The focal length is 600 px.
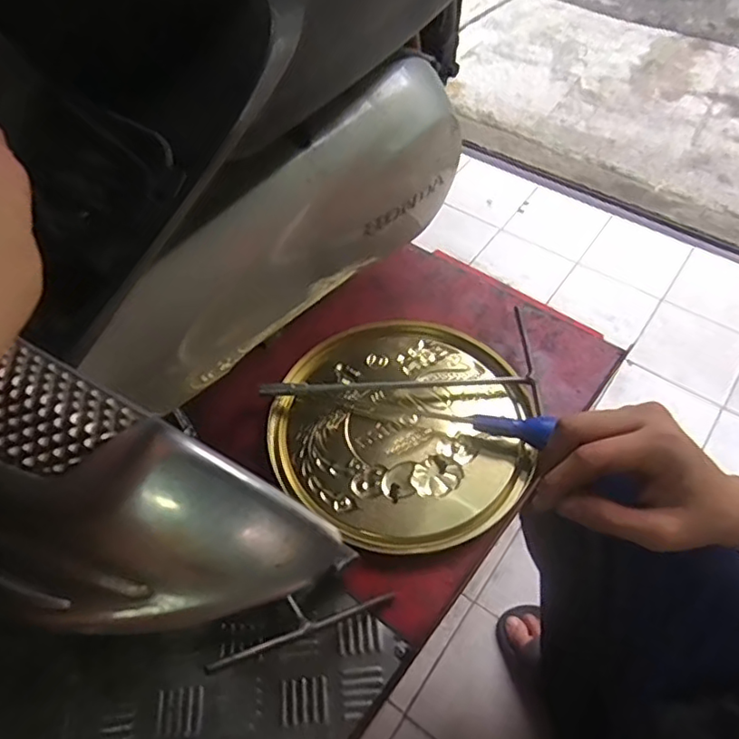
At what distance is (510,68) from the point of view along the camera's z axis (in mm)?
1843

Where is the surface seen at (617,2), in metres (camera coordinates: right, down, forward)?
(0.888, -1.316, 2.221)

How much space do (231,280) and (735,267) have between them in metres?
1.301

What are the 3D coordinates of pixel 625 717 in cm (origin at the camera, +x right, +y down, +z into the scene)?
(21.9, 29.9, 50.4)

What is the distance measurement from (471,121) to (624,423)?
4.990 feet

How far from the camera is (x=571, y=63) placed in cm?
188.0

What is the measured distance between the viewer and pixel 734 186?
1.554 metres

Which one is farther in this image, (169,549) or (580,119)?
(580,119)

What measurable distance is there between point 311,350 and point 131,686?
35.1 centimetres

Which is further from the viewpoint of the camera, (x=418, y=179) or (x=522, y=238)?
(x=522, y=238)

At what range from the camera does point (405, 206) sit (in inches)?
15.85

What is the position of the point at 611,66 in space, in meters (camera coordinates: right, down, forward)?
(0.729, -0.911, 1.856)

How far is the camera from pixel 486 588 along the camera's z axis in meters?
0.934

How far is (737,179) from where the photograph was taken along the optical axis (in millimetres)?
1568

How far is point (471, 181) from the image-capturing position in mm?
1506

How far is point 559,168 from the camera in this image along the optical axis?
1558 mm

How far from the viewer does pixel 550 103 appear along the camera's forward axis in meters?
1.746

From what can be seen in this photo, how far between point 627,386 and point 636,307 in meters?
0.193

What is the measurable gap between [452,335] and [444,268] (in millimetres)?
100

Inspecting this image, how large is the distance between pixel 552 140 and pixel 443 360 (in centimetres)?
124.8

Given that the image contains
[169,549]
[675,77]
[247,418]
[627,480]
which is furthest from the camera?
[675,77]

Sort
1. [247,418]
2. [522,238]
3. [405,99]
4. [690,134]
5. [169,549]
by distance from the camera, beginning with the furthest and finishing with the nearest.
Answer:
[690,134] > [522,238] > [247,418] > [405,99] > [169,549]

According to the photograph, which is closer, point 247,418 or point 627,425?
point 627,425
